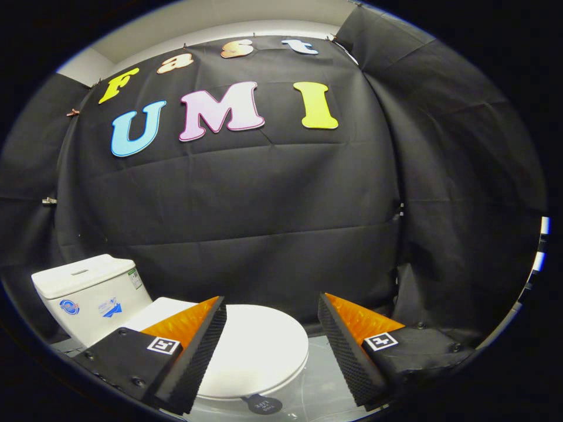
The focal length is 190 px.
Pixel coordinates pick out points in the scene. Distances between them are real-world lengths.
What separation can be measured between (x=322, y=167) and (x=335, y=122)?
27.2 centimetres

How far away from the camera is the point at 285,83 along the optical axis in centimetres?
72.1

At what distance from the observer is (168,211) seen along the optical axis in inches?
27.35

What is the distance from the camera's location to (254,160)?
2.397 ft

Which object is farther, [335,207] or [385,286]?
[385,286]

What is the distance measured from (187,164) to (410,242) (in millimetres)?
1098

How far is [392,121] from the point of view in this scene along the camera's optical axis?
0.72 meters

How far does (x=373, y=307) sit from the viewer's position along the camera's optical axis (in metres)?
0.88

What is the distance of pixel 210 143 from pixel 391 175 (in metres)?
0.84

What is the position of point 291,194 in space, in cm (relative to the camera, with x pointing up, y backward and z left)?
(7.4, -75.5, -4.1)

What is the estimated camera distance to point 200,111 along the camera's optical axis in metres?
0.69

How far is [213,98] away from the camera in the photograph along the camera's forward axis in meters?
0.69

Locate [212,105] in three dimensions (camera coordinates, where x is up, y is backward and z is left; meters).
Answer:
(0.558, -0.694, 0.308)

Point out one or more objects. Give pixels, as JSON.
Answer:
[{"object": "small dark round tag", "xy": [264, 404]}, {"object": "pale glossy floor", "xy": [323, 387]}]

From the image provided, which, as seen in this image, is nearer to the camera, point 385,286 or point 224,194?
point 224,194

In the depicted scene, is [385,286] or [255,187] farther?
[385,286]

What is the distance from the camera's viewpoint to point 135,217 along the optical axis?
667 millimetres

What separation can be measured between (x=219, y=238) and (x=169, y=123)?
658mm
